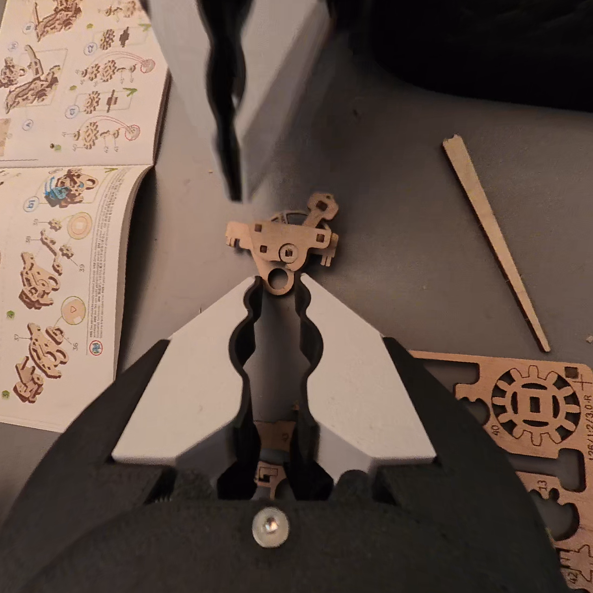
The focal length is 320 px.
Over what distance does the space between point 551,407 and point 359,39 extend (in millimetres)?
201

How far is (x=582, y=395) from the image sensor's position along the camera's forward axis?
0.418 feet

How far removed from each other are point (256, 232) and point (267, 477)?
0.364ft

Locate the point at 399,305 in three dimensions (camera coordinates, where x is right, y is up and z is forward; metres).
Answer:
(0.046, -0.005, 0.148)

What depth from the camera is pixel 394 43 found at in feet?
0.538

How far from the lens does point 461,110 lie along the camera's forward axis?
16.3 cm

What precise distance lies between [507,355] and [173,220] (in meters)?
0.174

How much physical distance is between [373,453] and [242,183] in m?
0.101

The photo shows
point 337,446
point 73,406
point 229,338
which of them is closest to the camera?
point 337,446

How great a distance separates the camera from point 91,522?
5.1cm

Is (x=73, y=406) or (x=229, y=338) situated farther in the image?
(x=73, y=406)

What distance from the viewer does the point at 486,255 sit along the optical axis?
147 mm

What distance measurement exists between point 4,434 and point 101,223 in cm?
12.6

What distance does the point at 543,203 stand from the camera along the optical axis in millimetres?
149

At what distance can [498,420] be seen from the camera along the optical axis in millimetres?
129

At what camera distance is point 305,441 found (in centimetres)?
7.6

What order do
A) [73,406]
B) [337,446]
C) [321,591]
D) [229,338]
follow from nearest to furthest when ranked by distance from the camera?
[321,591]
[337,446]
[229,338]
[73,406]

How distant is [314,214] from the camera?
15.2 cm

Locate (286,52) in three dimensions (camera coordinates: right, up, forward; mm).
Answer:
(-4, 75, 100)

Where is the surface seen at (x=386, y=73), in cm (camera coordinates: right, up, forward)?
(4.6, 11.7, 17.3)

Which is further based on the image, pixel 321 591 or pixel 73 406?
pixel 73 406

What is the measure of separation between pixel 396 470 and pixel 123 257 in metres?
0.157

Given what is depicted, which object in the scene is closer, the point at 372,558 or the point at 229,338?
the point at 372,558
